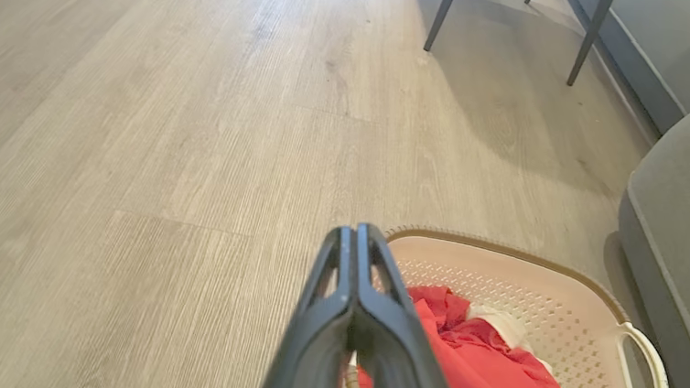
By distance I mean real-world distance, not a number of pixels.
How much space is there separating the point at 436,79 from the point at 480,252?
0.588 meters

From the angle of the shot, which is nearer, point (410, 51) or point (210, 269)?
point (210, 269)

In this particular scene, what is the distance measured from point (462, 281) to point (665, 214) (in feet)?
1.024

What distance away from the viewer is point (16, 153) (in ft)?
2.124

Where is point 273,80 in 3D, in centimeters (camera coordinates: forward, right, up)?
(87.1, -14.1, 22.5)

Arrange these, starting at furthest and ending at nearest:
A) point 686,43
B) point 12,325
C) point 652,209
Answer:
point 686,43 → point 652,209 → point 12,325

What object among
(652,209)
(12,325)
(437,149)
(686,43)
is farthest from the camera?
(686,43)

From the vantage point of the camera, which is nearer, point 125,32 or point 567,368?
point 567,368

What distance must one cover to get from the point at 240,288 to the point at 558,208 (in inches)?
22.41

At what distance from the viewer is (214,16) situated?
3.189 feet

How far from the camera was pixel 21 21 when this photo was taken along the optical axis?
2.748 ft

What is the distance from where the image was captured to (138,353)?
1.632 ft

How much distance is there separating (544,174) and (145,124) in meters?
0.721

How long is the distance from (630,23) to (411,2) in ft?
1.982

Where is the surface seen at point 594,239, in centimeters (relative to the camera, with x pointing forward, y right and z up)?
(75.3, 43.2, -7.8)

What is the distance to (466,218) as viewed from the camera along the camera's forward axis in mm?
729

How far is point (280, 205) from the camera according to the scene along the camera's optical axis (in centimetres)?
67.5

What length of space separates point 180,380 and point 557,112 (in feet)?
3.062

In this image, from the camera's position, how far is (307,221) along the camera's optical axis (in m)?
0.663

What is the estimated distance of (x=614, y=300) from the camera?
1.559 ft

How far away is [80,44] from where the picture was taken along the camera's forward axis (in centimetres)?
82.8

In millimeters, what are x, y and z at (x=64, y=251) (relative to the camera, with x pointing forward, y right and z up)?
(565, -348, -70)

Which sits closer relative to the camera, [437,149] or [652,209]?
[652,209]
